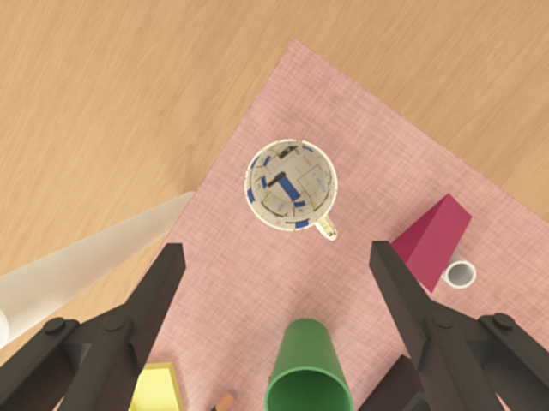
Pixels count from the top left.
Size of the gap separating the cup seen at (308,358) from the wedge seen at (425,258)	4.7 inches
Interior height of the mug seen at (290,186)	3.7 inches
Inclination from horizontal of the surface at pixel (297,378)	83 deg
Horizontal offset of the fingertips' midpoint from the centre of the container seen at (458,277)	8.1 inches
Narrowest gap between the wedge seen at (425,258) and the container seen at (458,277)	0.3 inches
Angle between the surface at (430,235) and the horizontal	35 deg
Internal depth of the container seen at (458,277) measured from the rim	1.2 inches
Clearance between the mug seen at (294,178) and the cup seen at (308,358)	4.7 inches
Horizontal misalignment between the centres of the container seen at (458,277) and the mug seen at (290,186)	8.2 inches
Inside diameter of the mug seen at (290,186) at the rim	3.0 inches
